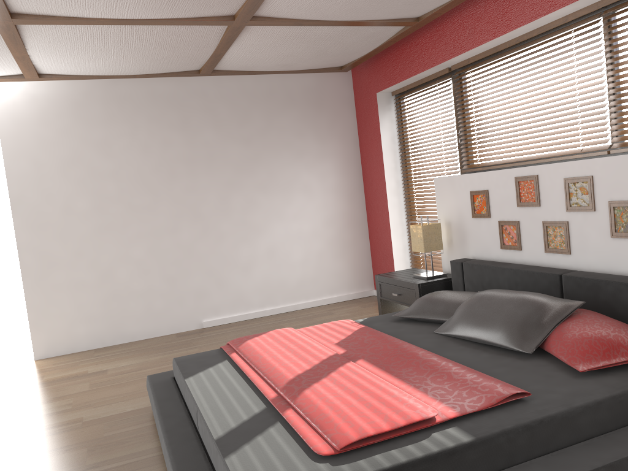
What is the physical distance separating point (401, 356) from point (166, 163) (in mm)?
3351

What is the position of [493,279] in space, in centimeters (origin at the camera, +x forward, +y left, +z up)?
(366, -121, -30)

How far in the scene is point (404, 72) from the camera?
192 inches

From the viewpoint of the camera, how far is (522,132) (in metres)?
3.89

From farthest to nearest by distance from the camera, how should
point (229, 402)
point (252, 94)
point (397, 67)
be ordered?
point (252, 94), point (397, 67), point (229, 402)

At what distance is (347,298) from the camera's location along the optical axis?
5.87 m

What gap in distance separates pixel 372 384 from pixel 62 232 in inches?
143

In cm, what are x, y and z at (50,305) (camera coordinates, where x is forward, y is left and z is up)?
(484, 235, -62)

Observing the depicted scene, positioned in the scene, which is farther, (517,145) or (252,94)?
(252,94)

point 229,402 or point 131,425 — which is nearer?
point 229,402

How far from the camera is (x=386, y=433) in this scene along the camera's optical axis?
1873mm

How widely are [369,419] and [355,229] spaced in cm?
403

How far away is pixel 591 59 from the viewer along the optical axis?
3280 mm

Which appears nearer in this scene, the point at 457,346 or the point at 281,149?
the point at 457,346

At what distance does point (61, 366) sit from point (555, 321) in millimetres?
3827

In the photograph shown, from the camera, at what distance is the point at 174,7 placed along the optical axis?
3146 millimetres

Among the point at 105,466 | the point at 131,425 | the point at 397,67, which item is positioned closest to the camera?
the point at 105,466

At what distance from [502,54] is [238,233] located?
2897mm

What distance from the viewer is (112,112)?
4981 mm

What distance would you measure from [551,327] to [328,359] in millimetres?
1073

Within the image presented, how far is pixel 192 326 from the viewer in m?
5.30

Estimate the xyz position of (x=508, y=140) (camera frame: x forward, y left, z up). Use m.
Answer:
(4.03, -1.44, 0.70)

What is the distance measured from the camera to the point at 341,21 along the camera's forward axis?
12.6ft
